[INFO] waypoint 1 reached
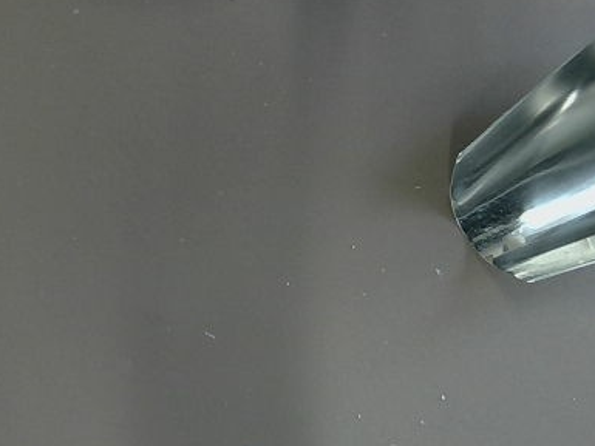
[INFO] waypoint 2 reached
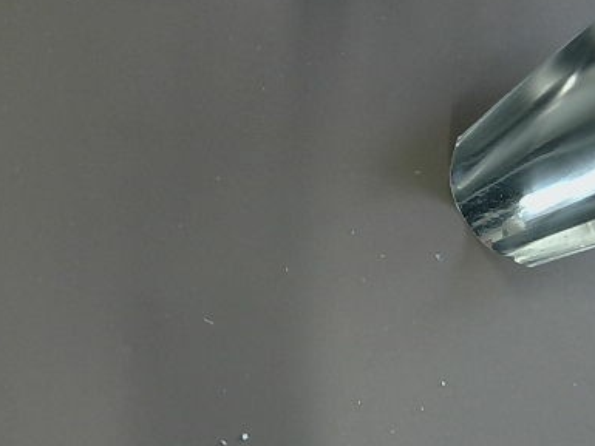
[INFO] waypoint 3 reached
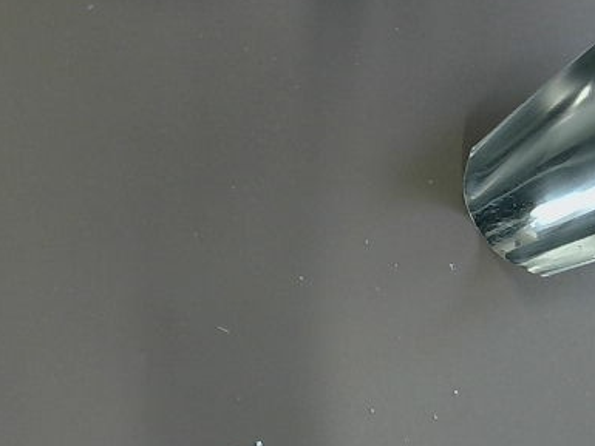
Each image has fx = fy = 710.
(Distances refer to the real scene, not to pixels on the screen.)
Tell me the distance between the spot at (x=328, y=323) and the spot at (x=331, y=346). Approx. 0.5 inches.
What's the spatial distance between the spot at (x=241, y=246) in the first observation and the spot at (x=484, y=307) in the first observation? Approx. 4.9 inches.
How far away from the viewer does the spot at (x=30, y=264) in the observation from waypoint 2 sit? Approx. 14.6 inches.
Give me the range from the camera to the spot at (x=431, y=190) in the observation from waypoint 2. Approx. 13.7 inches.
